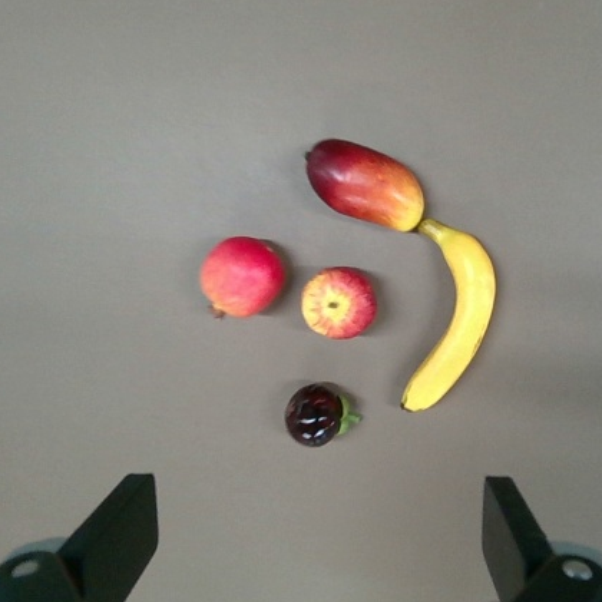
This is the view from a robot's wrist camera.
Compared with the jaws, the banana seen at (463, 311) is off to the right.
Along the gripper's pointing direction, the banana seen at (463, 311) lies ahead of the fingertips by 36.7 centimeters.
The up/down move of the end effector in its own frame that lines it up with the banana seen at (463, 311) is 1.5 centimeters up.
